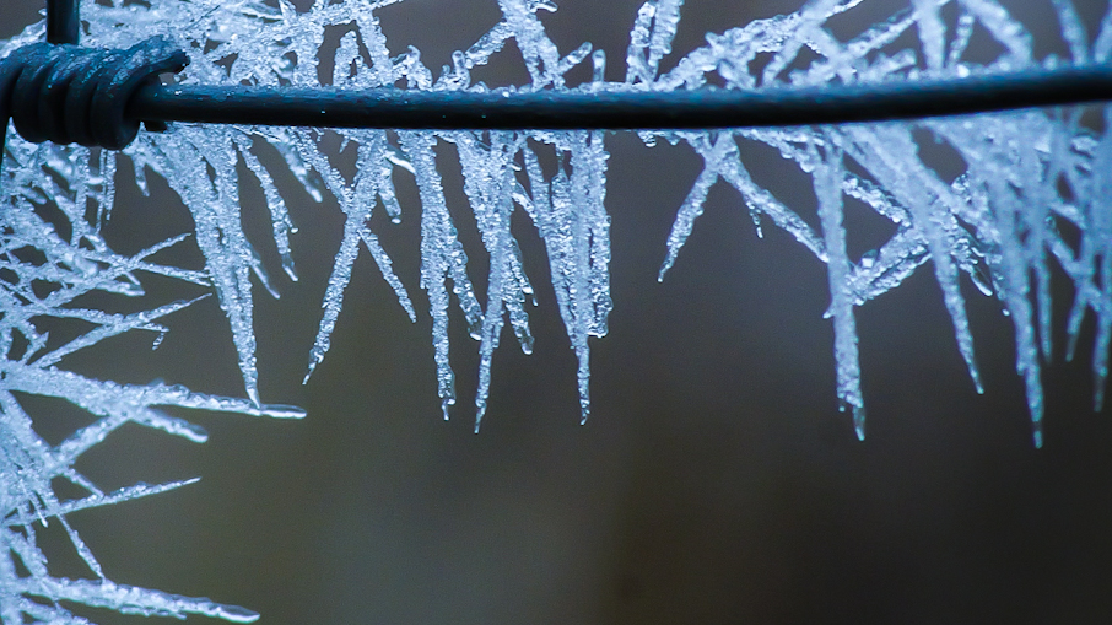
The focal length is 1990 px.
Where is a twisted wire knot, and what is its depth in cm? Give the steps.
Position in the image: (86, 91)
Edge pixels: (11, 108), (189, 65)
Apparent size = sqrt((189 - 11)**2 + (108 - 65)**2) = 183 px
Real size ~ 1.2 cm
Distance = focal length * real size / apparent size = 1990 * 1.2 / 183 = 13.0 cm
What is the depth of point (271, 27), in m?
0.14
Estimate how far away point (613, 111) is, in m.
0.13
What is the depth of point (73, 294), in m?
0.15
